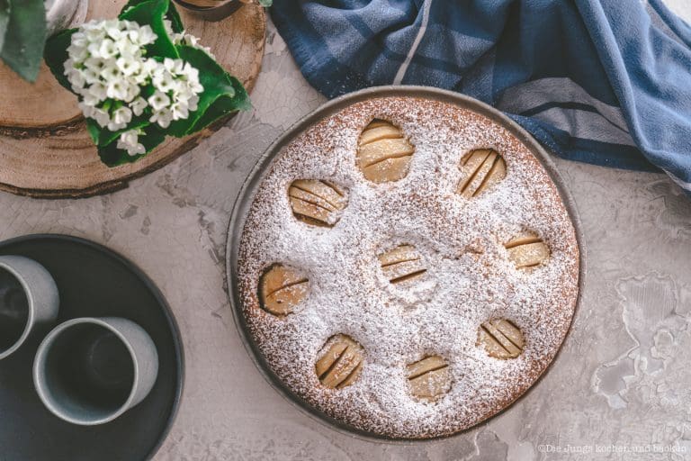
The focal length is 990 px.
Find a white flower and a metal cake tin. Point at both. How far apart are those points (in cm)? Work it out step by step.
White flower: at (127, 75), depth ≈ 61.4 cm
Metal cake tin: at (293, 134), depth ≈ 75.9 cm
Gap in the image plane ≈ 9.8 cm
Depth gap = 75.9 - 61.4 = 14.5 cm
Straight-line distance = √(gap in the image plane² + depth gap²) = √(9.8² + 14.5²) = 17.5 cm
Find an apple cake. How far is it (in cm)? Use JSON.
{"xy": [408, 266], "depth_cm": 73.3}
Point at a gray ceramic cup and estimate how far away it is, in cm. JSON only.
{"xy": [94, 369], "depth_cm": 77.6}
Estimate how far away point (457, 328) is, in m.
0.729
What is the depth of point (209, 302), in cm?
81.0
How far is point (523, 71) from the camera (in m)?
0.792
